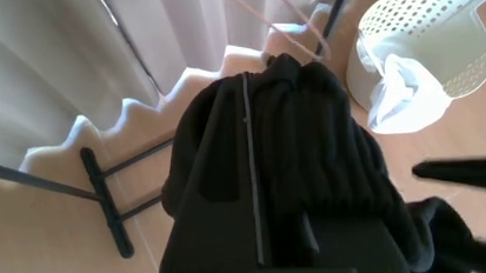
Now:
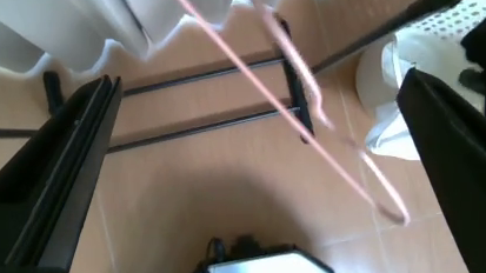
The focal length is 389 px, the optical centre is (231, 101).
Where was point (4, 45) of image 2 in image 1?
[44, 122]
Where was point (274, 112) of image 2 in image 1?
hidden
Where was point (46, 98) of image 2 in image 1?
[83, 168]
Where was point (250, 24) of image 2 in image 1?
[243, 65]
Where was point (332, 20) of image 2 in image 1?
[312, 45]
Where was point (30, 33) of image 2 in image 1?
[67, 98]
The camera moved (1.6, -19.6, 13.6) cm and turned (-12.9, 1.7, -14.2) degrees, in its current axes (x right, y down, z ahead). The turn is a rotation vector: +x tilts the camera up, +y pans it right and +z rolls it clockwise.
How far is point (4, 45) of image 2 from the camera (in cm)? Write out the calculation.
In image 1: (44, 122)
Lens distortion: small
With the camera's turn undone = (44, 122) rotated by (12.9, -1.7, 14.2) degrees = (36, -16)
Shift in y = -16 - 45 = -61 px
Pixels from centre = -16 - 101 = -117 px
Depth = (focal length * move down - pixels from centre * move ahead) / shift = (389 * (-19.6) - (-117) * 13.6) / (-61) = (-7624.4 - (-1591.2)) / (-61) = -6033.2 / (-61) = 98.9 cm
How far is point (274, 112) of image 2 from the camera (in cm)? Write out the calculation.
In image 1: hidden, so can't triangulate
Depth: about 124.6 cm
